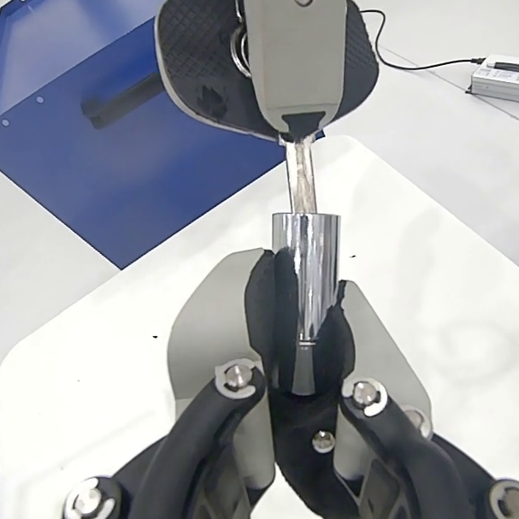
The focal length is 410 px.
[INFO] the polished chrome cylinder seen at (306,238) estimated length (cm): 4.8
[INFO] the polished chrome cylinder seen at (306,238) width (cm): 1.5
